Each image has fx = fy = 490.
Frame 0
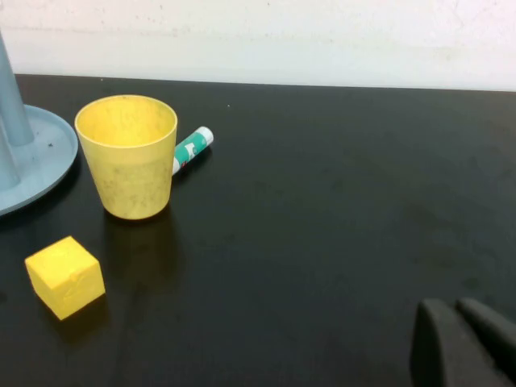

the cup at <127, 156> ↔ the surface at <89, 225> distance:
8 centimeters.
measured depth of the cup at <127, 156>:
36 centimeters.
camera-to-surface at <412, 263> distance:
40 centimeters.
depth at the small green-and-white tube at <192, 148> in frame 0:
47 centimeters.
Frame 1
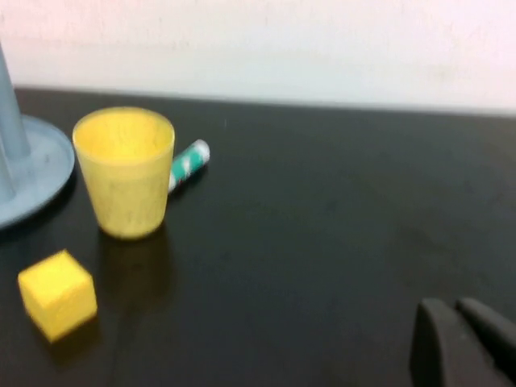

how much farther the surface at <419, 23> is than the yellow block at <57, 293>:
28 centimeters.
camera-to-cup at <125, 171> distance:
36 centimeters.
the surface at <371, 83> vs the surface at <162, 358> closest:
The surface at <162, 358>.
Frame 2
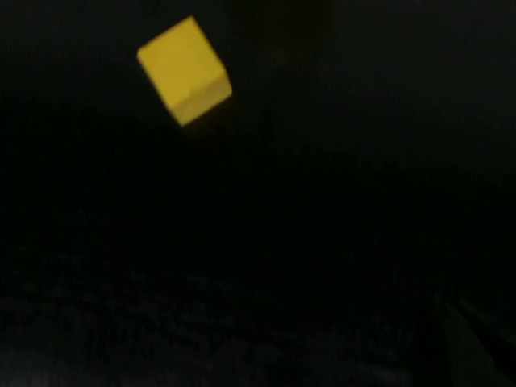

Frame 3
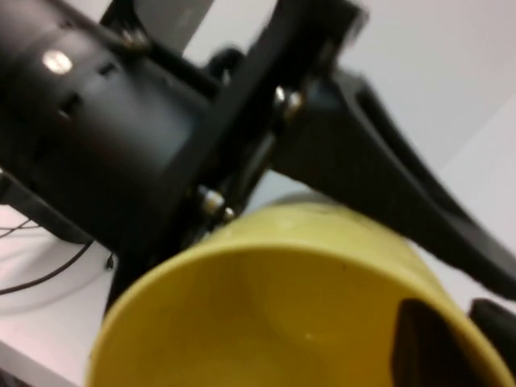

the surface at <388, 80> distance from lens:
81 centimeters.
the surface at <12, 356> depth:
51 centimeters.
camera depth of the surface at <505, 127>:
81 centimeters.
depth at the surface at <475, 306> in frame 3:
11 centimeters.
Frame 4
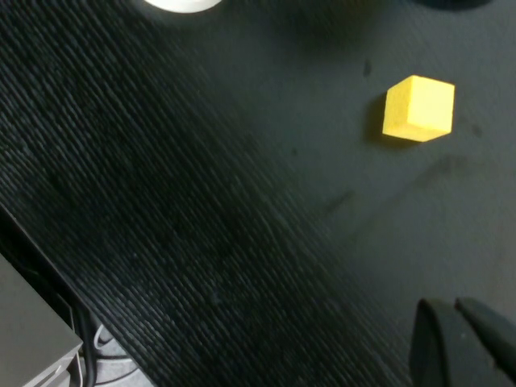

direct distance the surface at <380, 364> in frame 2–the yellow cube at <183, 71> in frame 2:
20 centimeters.
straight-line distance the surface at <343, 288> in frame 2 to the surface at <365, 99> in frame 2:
11 centimeters.
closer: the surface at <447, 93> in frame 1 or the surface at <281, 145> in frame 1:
The surface at <281, 145> in frame 1.
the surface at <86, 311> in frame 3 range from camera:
62 centimeters.
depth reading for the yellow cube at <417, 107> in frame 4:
34 centimeters.
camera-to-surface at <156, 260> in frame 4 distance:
31 centimeters.
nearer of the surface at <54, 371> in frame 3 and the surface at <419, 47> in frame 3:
The surface at <54, 371> in frame 3.
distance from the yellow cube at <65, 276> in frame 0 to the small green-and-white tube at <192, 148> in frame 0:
19 centimeters.
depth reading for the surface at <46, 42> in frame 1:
57 centimeters.
